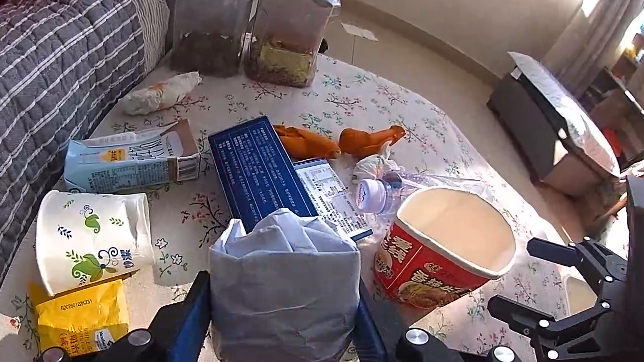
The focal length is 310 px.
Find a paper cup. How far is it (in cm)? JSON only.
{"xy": [95, 237], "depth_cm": 17.2}
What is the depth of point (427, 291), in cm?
22.3
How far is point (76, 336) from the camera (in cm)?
15.5
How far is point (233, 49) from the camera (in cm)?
36.3
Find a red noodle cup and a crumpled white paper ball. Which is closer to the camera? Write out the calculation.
Red noodle cup: at (444, 262), depth ~ 19.1 cm
Crumpled white paper ball: at (285, 272), depth ~ 9.4 cm
Comparison: 9.4 < 19.1
Answer: crumpled white paper ball
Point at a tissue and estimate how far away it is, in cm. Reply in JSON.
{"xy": [160, 95], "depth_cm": 29.5}
